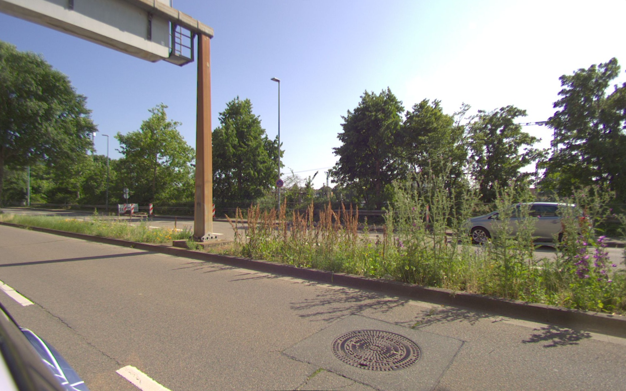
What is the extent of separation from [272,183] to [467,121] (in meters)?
16.0

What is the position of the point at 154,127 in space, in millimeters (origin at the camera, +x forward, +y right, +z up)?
(38091, -18043, 7639)

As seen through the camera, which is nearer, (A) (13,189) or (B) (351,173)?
(B) (351,173)

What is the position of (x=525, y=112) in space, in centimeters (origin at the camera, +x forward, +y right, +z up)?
(1818, 1215, 447)

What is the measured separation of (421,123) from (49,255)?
18704mm

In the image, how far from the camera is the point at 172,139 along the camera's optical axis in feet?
134

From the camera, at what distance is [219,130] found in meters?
26.5

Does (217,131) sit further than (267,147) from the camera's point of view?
No

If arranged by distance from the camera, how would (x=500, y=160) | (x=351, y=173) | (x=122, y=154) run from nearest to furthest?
(x=500, y=160) → (x=351, y=173) → (x=122, y=154)

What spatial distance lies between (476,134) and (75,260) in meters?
18.3

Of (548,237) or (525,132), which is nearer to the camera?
(548,237)

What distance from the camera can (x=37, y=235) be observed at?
13777 millimetres

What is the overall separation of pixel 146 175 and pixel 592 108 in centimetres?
4640

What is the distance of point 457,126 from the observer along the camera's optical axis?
868 inches

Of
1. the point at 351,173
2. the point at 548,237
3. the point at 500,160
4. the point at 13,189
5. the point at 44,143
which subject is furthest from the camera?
the point at 13,189

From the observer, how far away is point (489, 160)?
18.7 metres

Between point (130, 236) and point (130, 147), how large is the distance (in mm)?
32245

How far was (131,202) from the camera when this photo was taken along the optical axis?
40057 mm

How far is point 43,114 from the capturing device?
24.4 metres

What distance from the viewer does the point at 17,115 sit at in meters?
24.4

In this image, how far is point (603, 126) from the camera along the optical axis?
15.9m

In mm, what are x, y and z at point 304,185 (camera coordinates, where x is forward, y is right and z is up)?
(30690, -320, 786)

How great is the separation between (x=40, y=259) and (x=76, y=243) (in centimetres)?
297
